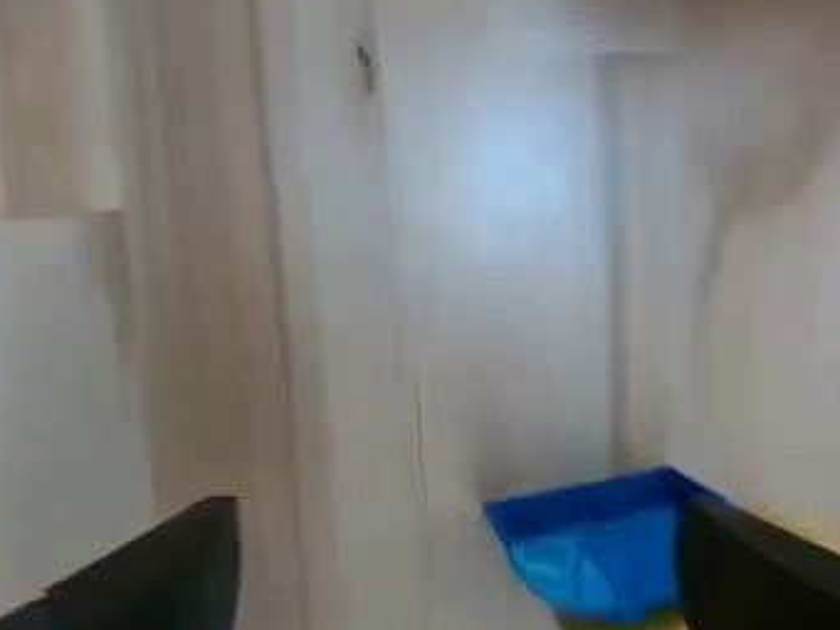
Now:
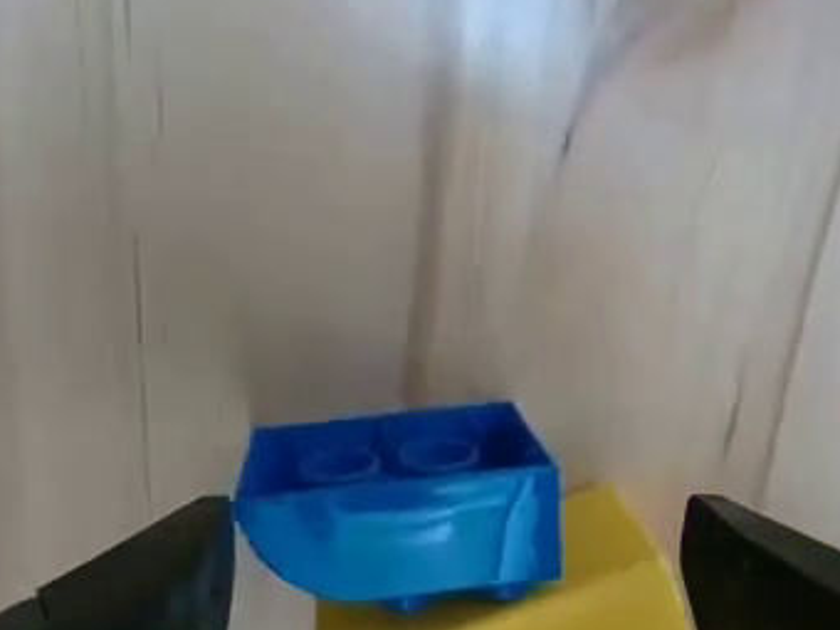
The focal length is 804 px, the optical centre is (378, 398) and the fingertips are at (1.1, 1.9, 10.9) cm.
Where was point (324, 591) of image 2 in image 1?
[569, 605]
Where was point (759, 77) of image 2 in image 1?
[831, 217]
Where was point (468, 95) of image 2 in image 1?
[634, 268]
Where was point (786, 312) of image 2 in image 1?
out of view
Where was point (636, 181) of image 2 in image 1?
[757, 304]
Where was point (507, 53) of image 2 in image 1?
[658, 236]
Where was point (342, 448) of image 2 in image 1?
[562, 506]
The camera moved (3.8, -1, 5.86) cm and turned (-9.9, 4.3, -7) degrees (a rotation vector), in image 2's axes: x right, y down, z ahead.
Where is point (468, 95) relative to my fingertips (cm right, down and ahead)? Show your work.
Same point in image 1: (634, 268)
Lens distortion: small
With the camera's turn undone = (634, 268) rotated by (9.9, -4.3, 7) degrees = (600, 155)
Disparity in x = 600 - 468 = 132 px
Pixels from centre = 600 - 378 = 222 px
Depth = (focal length · move right - pixels from centre · move ahead) / disparity = (804 · 3.8 - 222 · 5.86) / 132 = (3055.2 - 1300.92) / 132 = 1754.28 / 132 = 13.3 cm
Right of the camera = (x - centre x) · depth / focal length = (468 - 378) · 13.3 / 804 = 1.5 cm
Down from the camera = (y - centre y) · depth / focal length = (95 - 398) · 13.3 / 804 = -5.0 cm
From the fingertips = (right, down, depth) - fingertips = (1.5, -5.0, 13.3) - (1.1, 1.9, 10.9) = (0.4, -6.9, 2.4) cm
Between the fingers? no
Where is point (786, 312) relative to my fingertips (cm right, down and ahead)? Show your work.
Same point in image 1: out of view, so can't triangulate
Estimated depth ≈ 14.4 cm
Right of the camera = (x - centre x) · depth / focal length = (786 - 378) · 14.4 / 804 = 7.3 cm
Down from the camera = (y - centre y) · depth / focal length = (312 - 398) · 14.4 / 804 = -1.5 cm
From the fingertips = (right, down, depth) - fingertips = (7.3, -1.5, 14.4) - (1.1, 1.9, 10.9) = (6.2, -3.4, 3.5) cm
Between the fingers? no
